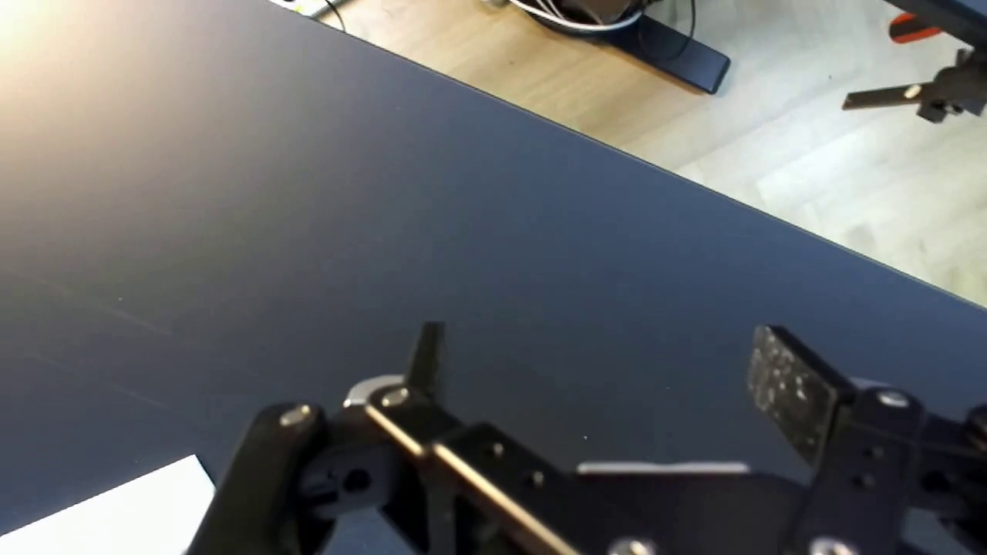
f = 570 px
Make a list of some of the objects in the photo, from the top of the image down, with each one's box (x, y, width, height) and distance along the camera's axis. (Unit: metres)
black metal stand base: [597, 16, 133, 78], 1.239 m
white paper sheet: [0, 456, 214, 99], 0.452 m

